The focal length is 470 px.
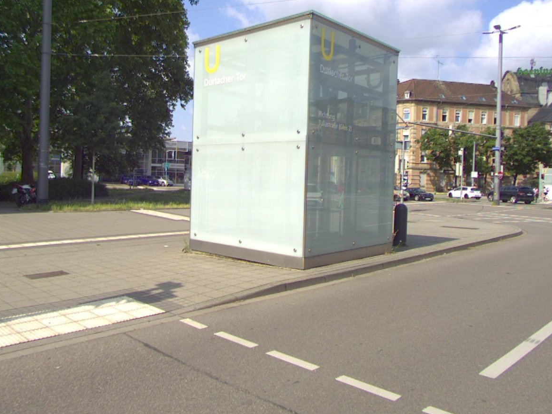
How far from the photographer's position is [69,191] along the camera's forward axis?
2837 centimetres

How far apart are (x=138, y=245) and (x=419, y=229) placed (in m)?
9.86

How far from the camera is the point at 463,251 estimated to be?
12.1 meters

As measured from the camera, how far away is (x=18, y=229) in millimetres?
11355

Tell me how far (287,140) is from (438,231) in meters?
9.55

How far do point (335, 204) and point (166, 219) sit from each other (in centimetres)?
840

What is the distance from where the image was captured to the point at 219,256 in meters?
8.86

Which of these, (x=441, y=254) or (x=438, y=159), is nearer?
(x=441, y=254)

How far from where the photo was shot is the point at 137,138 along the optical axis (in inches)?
1563

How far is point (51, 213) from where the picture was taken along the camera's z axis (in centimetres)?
1511

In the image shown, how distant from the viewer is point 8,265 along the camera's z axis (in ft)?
24.6

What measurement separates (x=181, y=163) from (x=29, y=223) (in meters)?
6.17

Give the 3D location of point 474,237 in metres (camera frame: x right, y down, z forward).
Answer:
(5.54, 0.80, 14.48)

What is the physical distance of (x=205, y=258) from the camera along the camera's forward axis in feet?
28.7

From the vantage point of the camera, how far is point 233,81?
8.47 metres

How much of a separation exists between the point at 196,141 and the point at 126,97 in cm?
2800

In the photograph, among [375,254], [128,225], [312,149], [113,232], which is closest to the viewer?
[312,149]

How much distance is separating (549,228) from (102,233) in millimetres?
17621

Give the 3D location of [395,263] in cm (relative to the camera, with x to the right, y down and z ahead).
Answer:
(224, 103, 957)

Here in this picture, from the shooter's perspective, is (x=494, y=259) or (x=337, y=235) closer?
(x=337, y=235)

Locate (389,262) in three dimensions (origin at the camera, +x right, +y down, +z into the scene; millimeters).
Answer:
(2099, 998, 9397)

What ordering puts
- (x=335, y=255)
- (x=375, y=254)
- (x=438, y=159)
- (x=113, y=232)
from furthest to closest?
(x=438, y=159)
(x=113, y=232)
(x=375, y=254)
(x=335, y=255)

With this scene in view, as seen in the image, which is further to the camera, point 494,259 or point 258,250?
point 494,259
